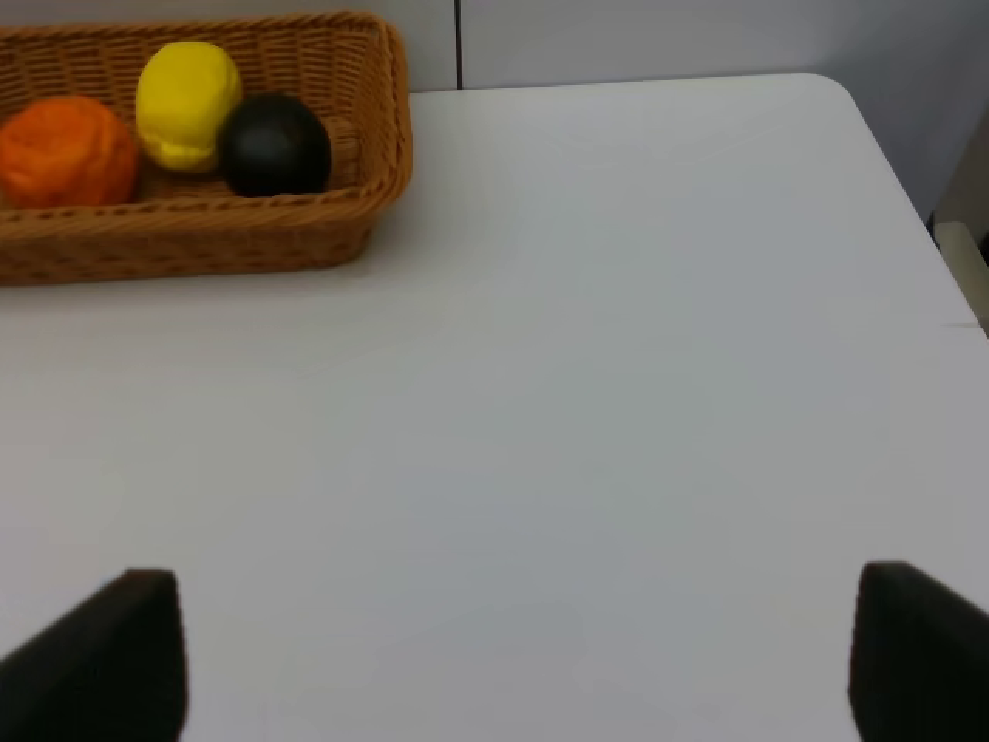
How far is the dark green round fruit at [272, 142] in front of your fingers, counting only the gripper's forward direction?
42.3 centimetres
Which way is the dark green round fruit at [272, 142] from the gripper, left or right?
Left
